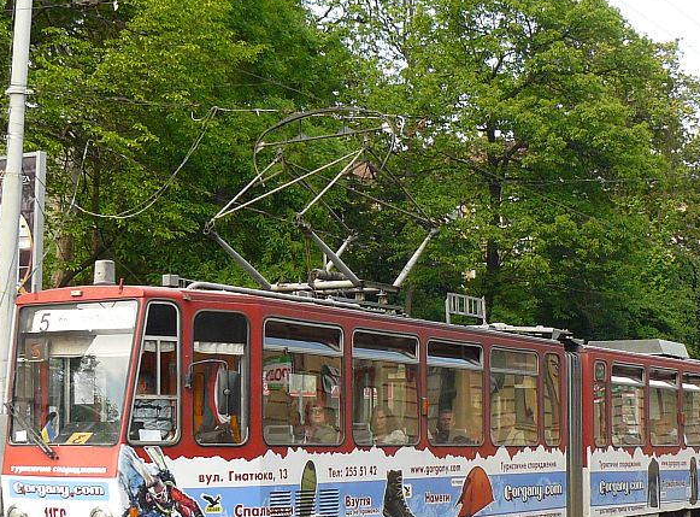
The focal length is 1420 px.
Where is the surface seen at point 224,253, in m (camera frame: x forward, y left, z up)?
(31.65, 2.80, 0.11)

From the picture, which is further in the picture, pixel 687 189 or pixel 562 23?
pixel 687 189

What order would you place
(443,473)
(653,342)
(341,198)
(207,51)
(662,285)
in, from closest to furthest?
(443,473) < (653,342) < (207,51) < (341,198) < (662,285)

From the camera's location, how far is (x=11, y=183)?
674 inches

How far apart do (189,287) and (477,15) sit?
26834mm

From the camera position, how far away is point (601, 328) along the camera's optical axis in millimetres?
40238

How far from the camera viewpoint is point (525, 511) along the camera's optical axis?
1719cm

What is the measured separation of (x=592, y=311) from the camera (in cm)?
3921

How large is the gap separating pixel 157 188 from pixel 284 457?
15.6m

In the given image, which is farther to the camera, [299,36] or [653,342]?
[299,36]

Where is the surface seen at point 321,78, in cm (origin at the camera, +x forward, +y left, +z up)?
(3420, 70, 430)

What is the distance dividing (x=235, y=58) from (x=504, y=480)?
45.4 feet

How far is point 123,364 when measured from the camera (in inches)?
460

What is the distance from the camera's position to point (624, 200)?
128 feet

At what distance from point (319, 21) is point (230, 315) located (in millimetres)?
26022

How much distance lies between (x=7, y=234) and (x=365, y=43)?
77.6 feet

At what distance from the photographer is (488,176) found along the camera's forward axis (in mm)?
37273

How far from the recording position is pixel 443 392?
15533 mm

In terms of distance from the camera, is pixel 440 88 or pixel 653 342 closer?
pixel 653 342

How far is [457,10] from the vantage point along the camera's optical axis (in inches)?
1484

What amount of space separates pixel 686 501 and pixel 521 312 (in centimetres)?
1456

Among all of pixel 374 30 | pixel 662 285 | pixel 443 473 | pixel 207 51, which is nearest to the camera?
pixel 443 473

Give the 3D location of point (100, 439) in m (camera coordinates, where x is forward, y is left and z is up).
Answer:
(11.58, 2.05, -1.49)
